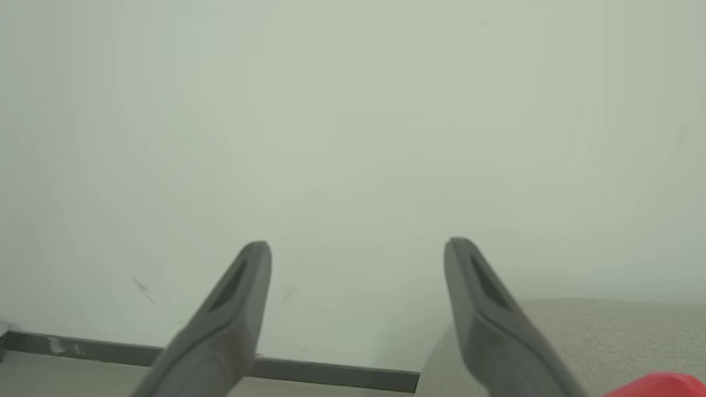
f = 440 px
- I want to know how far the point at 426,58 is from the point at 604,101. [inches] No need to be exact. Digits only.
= 9
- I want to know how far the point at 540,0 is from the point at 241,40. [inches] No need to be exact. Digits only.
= 14
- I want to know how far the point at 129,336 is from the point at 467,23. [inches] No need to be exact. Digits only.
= 30
